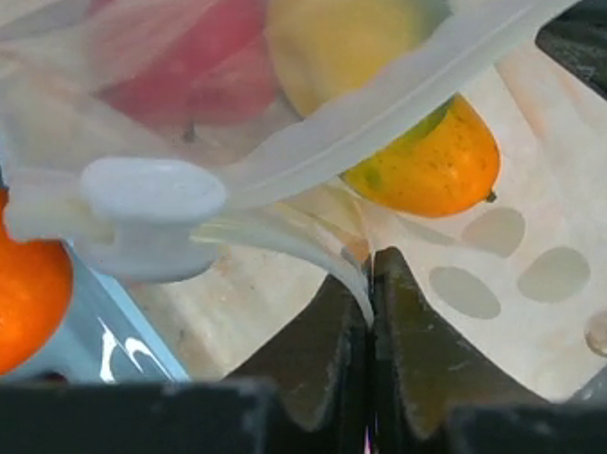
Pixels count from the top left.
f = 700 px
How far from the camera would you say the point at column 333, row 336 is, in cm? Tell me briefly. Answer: It's 9.7 centimeters away.
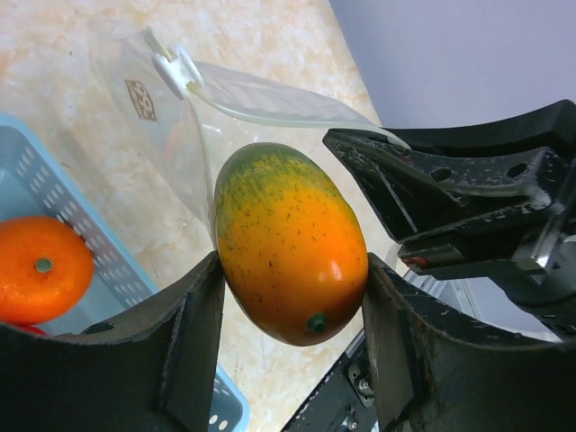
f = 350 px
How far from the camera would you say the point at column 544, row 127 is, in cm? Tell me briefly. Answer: It's 13.9 centimeters away.
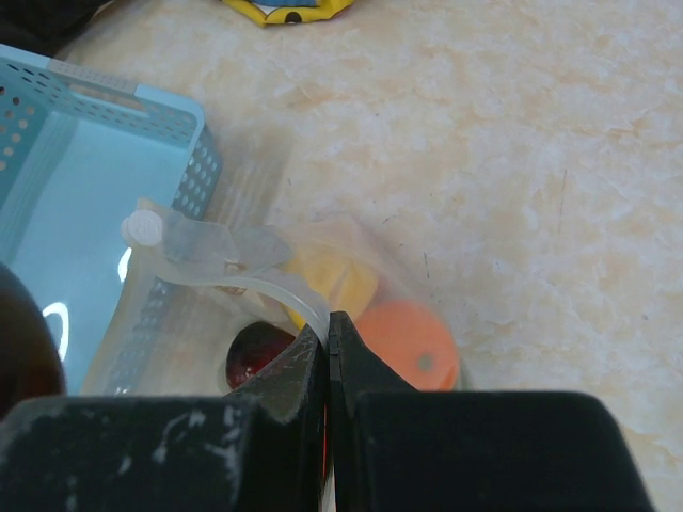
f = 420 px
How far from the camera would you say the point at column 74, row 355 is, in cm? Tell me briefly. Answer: It's 37.4 centimeters away.
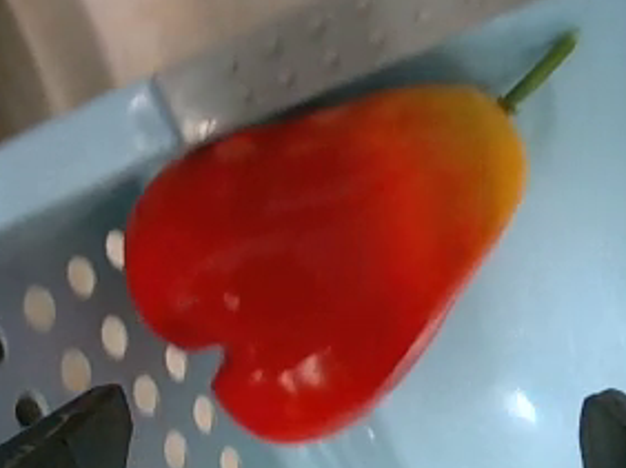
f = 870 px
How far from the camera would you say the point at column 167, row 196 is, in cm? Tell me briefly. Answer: It's 15.8 centimeters away.
